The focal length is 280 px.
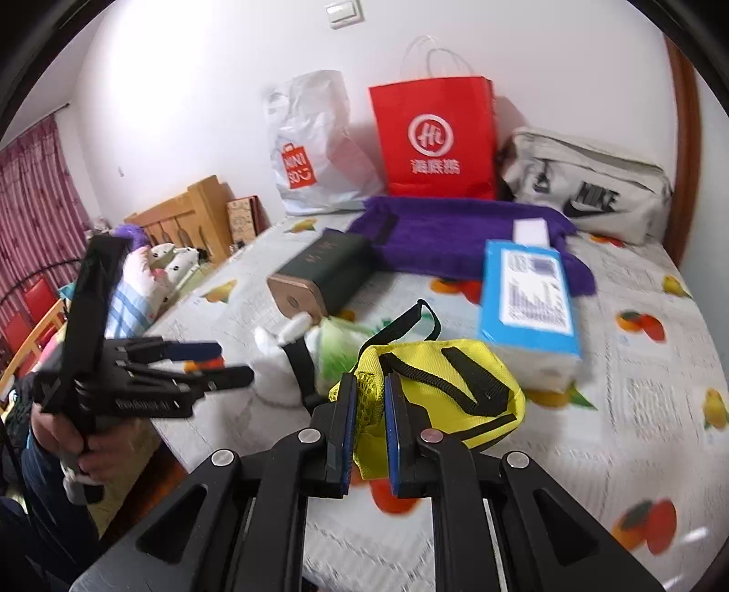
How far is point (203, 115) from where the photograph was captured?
0.73m

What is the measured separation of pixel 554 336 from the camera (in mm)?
186

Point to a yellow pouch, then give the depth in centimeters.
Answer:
(438, 392), 14.2 centimeters

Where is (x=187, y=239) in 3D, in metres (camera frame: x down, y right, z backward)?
(-0.350, -0.912, -1.152)

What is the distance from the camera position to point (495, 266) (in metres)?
0.26

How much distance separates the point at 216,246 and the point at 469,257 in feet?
3.36

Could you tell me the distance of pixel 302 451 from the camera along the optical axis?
0.07 meters

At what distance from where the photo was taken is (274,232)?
607 mm

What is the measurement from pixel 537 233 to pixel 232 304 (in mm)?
462

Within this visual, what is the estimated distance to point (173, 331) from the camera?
37.6 centimetres

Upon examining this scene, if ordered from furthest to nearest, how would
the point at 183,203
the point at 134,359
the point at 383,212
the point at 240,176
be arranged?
1. the point at 183,203
2. the point at 240,176
3. the point at 383,212
4. the point at 134,359

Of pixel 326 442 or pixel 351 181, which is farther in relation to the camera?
pixel 351 181

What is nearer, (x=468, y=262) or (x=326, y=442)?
(x=326, y=442)

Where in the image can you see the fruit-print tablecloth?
[638,410]

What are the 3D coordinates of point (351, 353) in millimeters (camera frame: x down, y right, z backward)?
(36, -16, -230)

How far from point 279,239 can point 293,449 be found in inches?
21.91

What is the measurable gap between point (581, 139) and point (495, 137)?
181 mm

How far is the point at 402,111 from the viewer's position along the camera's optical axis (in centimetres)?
44.2

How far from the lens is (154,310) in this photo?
887mm
